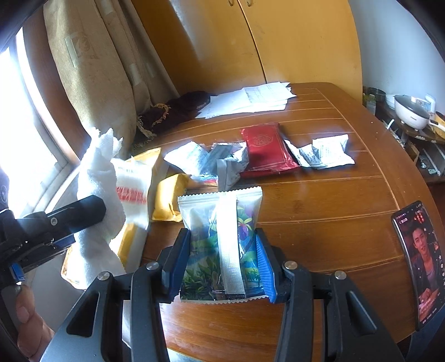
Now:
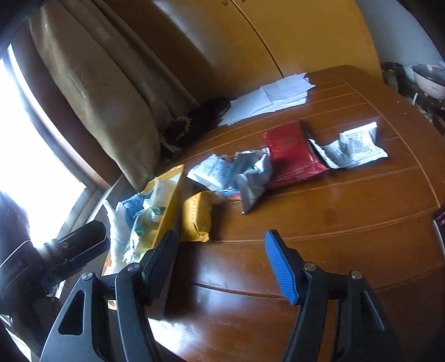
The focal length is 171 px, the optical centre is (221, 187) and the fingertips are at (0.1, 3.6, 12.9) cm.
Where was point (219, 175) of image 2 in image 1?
[196, 160]
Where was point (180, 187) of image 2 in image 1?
[156, 168]
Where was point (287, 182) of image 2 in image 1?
[261, 174]
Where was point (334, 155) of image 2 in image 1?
[307, 156]
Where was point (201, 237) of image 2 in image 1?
[175, 217]
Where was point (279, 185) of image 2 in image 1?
[253, 175]
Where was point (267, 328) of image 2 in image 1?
[241, 305]
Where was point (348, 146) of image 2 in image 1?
[319, 151]
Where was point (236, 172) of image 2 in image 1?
[214, 159]
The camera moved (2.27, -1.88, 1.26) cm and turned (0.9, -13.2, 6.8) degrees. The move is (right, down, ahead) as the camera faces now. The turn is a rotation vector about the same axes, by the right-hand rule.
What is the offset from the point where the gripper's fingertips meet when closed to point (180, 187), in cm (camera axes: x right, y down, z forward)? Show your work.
Same point in image 1: (156, 168)
Lens distortion: too large to triangulate
Depth: about 30.7 cm
Right of the camera: about -7.5 cm
Down from the camera: about -0.1 cm
Offset = (right, down, depth) - fingertips = (-7.5, -0.1, 30.7) - (0.1, 3.6, 12.9) = (-7.6, -3.7, 17.8) cm
If I closed now, would that point be between the fingertips? no
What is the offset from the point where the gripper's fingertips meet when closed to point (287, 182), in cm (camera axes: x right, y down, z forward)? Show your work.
Same point in image 1: (261, 174)
Lens distortion: too large to triangulate
Depth: about 20.6 cm
Right of the camera: about 8.3 cm
Down from the camera: about -0.6 cm
Offset = (right, down, depth) - fingertips = (8.3, -0.6, 20.6) - (0.1, 3.6, 12.9) = (8.2, -4.2, 7.7) cm
If I closed now, would that point be between the fingertips? no
